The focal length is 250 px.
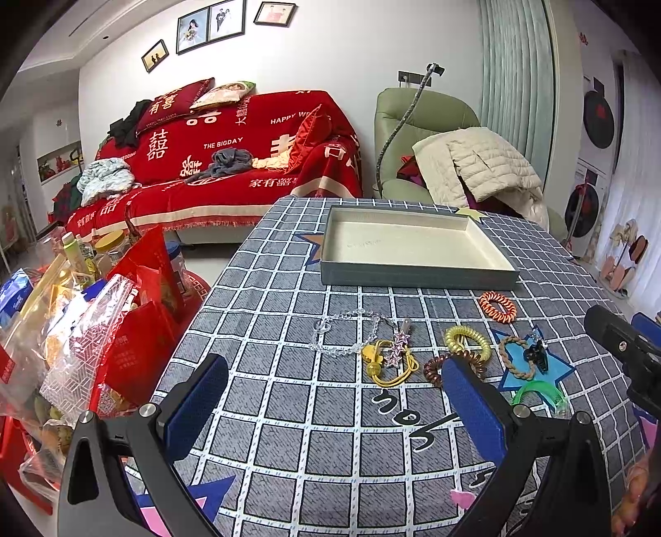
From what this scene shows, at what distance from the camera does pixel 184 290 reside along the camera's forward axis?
0.583 meters

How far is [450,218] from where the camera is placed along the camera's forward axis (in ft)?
1.542

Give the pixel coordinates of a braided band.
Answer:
(512, 359)

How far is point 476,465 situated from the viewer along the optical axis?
5.48 inches

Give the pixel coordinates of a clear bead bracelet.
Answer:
(347, 335)

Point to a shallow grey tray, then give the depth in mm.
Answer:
[413, 276], 312 mm

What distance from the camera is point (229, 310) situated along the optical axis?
0.285 m

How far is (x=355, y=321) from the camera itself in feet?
0.911

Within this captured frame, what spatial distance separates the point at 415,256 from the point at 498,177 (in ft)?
1.944

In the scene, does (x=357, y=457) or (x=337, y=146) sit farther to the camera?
(x=337, y=146)

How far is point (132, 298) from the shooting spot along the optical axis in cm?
28.0

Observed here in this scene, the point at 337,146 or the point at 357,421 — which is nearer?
the point at 357,421

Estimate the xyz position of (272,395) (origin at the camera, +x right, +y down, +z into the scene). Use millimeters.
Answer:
(-52, 97, 201)

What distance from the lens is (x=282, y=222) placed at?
0.488 metres

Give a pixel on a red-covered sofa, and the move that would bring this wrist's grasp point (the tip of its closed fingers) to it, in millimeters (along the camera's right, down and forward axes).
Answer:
(231,165), offset (-590, -710, 1148)

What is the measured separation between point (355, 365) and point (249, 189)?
1111mm

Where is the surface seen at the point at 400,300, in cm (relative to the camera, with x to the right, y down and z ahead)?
(8.2, 2.2, 30.3)

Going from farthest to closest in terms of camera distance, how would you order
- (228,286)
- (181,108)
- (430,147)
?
1. (181,108)
2. (430,147)
3. (228,286)

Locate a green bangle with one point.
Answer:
(537, 394)

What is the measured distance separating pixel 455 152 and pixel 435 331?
0.820 meters

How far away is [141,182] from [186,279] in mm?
1715

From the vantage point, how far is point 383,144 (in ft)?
3.985

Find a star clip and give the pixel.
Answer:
[390,363]
